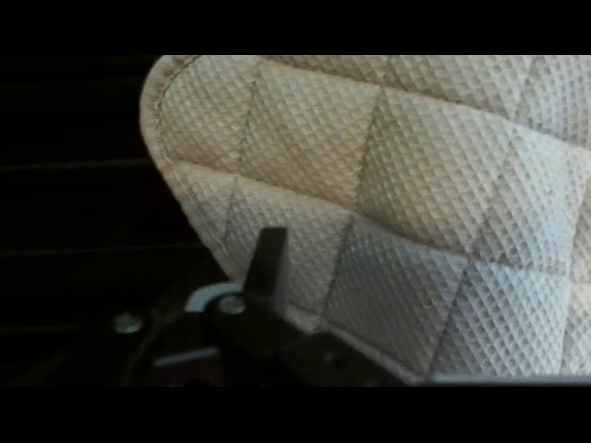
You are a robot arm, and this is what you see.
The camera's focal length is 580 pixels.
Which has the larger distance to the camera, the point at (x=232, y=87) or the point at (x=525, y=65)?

The point at (x=232, y=87)

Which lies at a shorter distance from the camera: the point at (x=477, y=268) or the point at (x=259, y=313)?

The point at (x=259, y=313)

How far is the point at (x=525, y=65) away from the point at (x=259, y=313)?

Approx. 13.5 cm

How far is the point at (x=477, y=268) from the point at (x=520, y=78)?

Approx. 6.8 cm

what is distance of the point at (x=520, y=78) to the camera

Approx. 19.3 cm

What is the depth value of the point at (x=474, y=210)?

Approx. 20.1 cm

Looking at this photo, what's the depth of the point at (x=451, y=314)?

Approx. 21.0 cm

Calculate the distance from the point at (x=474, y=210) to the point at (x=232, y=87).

Approx. 10.2 cm

